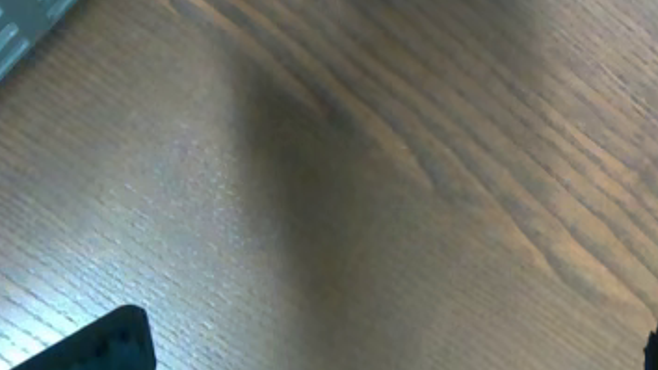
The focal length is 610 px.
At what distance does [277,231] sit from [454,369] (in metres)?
0.100

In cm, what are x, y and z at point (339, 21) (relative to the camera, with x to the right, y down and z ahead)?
(0.5, -7.5, 27.3)

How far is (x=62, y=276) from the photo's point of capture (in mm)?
246

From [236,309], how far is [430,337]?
0.085 meters

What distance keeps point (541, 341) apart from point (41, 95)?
0.794 feet

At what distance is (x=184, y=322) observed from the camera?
0.254 m

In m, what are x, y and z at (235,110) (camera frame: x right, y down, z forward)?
(-0.039, -0.032, 0.262)

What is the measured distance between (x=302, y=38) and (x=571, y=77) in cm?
13.9

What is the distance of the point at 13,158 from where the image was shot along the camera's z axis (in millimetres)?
245

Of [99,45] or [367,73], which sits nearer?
[99,45]

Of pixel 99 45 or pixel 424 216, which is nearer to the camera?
pixel 99 45

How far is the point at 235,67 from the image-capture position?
26.3 cm

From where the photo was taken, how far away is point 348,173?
0.270 m

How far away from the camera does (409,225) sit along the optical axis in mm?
274

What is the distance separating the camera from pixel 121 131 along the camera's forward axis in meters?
0.253

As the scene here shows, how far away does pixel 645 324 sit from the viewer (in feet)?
0.966

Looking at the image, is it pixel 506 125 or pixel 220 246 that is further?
pixel 506 125

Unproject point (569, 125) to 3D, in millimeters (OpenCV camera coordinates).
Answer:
(122, -30, 293)

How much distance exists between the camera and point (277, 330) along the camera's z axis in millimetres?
260

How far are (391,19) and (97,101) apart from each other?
0.433 feet

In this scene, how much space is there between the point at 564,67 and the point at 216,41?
17.1cm
